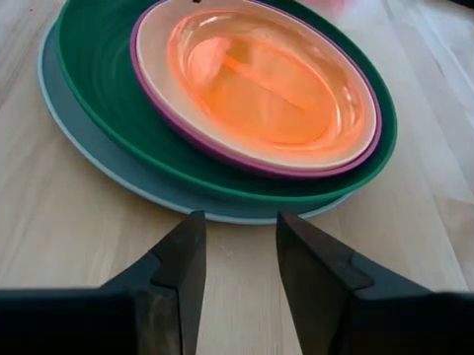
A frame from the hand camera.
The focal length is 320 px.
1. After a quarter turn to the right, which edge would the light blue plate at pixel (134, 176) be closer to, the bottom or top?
top
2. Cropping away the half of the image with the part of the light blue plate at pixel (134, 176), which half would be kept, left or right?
right
